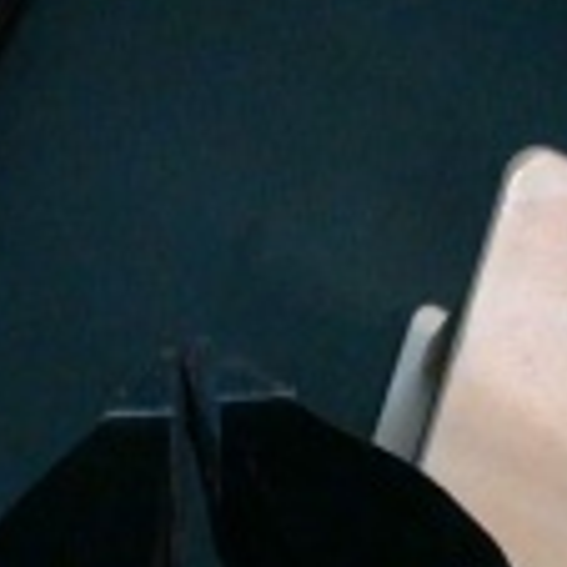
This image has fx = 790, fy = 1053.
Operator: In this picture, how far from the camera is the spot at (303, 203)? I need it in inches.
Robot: About 14.6 in
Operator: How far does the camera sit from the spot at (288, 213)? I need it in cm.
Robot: About 37.0 cm
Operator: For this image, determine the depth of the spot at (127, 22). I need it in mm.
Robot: About 386 mm
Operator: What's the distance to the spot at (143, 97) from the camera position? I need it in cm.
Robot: About 37.9 cm
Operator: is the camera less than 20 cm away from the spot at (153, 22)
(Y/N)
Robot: N
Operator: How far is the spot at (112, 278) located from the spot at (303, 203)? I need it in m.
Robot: About 0.093 m
